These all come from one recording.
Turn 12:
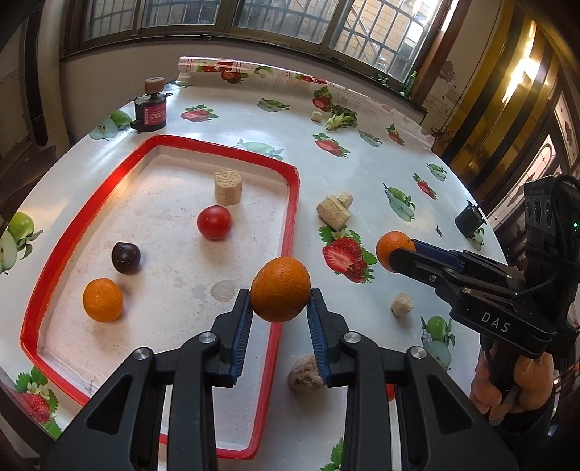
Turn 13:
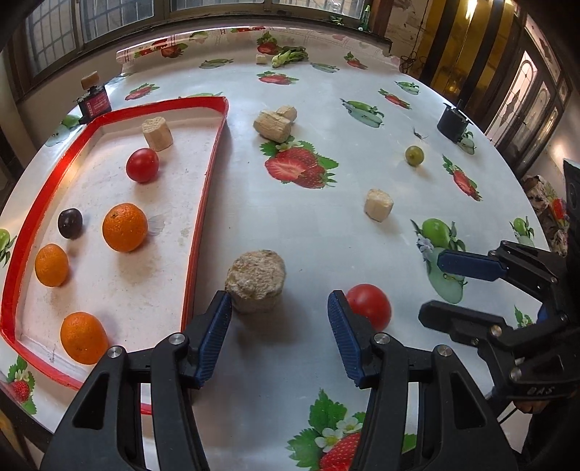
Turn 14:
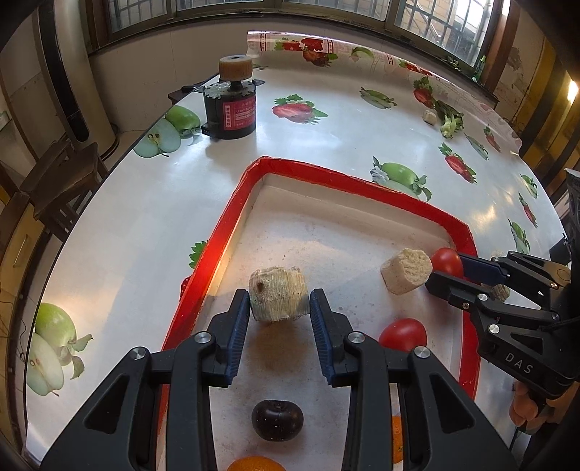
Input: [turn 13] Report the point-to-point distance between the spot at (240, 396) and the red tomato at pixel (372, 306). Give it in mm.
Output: 94
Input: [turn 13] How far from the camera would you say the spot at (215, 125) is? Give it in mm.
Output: 233
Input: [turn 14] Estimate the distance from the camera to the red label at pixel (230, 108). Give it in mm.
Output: 197
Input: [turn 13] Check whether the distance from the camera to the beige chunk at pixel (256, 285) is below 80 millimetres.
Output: No.
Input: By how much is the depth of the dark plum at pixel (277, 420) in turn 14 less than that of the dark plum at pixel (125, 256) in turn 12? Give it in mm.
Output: 66
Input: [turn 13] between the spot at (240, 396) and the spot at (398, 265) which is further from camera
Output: spot at (398, 265)
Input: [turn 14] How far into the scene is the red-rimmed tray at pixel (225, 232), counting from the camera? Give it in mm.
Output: 142
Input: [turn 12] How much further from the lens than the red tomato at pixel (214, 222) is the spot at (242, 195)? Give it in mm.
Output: 63
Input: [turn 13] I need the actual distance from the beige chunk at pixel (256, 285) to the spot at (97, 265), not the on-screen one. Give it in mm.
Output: 132
